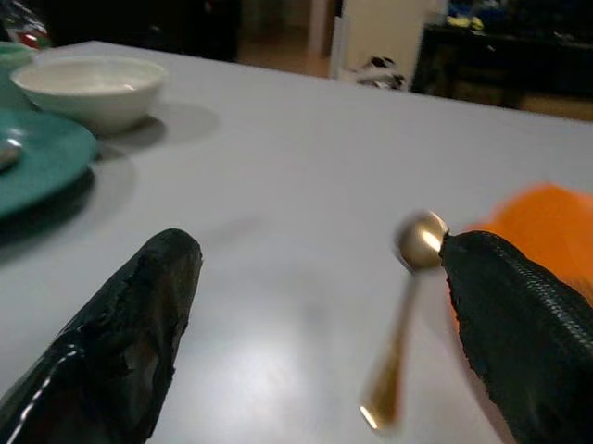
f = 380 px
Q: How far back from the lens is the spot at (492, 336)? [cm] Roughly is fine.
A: 8 centimeters
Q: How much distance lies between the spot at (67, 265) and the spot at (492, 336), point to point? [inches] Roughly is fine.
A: 11 inches
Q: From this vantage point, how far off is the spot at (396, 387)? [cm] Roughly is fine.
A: 20 centimeters
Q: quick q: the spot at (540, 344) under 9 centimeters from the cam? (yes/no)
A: Yes
